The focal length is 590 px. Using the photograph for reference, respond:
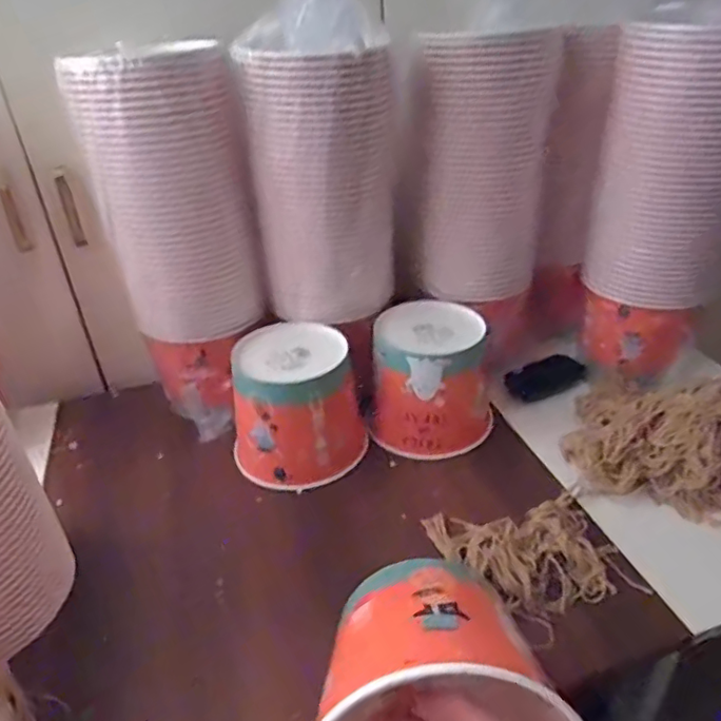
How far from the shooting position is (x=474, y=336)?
2.253ft

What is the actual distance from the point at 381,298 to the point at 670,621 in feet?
1.529

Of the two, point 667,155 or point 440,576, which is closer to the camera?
point 440,576

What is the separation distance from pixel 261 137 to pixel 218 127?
5.1 cm

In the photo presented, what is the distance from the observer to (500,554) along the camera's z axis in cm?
54.5

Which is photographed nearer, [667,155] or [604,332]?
[667,155]

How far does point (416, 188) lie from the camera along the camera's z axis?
774 mm

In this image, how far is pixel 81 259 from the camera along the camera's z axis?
0.827m

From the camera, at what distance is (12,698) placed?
0.463m

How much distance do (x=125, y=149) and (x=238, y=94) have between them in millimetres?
133

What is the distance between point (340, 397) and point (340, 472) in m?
0.089

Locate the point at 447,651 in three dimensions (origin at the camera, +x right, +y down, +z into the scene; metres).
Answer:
(0.048, 0.161, 0.325)

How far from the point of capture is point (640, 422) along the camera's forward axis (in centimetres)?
67.5

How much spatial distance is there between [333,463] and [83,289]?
46.6 centimetres

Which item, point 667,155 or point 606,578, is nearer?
point 606,578

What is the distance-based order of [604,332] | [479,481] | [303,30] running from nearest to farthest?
[303,30] → [479,481] → [604,332]

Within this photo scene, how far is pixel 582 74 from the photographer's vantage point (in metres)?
0.680

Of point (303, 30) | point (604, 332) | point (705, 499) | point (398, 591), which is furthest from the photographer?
point (604, 332)

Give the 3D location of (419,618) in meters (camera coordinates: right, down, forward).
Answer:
(0.036, 0.157, 0.358)

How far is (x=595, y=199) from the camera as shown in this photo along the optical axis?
2.446 ft

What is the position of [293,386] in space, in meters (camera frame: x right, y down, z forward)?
(-0.073, 0.028, 0.644)

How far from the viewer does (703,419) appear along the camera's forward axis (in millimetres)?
641

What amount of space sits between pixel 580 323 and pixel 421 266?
238 mm
